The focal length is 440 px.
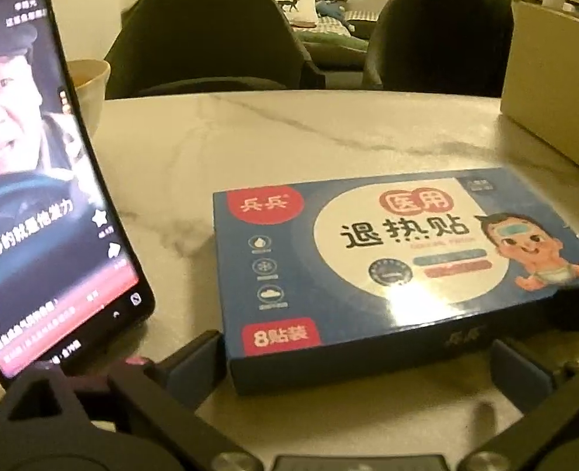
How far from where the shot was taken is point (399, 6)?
77.2 centimetres

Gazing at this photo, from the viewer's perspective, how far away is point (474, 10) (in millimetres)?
764

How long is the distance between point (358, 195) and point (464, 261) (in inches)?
2.45

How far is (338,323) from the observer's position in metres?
0.14

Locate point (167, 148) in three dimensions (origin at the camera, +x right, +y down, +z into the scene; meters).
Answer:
(-0.090, -0.062, 0.304)

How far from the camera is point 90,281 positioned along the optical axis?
14.8 centimetres

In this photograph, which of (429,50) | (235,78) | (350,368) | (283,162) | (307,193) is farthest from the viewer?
(235,78)

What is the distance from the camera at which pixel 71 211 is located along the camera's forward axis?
141 millimetres

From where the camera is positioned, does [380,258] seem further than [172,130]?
No

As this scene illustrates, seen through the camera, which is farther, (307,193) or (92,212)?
(307,193)

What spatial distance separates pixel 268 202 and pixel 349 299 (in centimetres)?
7.0

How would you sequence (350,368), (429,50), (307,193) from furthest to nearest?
(429,50) → (307,193) → (350,368)

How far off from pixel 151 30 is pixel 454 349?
97.4cm

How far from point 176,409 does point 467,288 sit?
0.12m

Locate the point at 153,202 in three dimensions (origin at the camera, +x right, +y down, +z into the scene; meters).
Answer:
(-0.082, -0.020, 0.251)

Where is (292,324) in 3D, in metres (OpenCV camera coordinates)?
(0.001, 0.029, 0.143)

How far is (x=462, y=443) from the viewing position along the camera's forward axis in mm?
127

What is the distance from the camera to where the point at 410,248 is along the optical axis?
0.570ft

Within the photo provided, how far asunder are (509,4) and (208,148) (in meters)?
0.83

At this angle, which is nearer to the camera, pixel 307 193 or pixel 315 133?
pixel 307 193

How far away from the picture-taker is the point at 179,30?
901 mm

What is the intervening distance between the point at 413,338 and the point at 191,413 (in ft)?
0.30

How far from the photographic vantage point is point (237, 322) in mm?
143
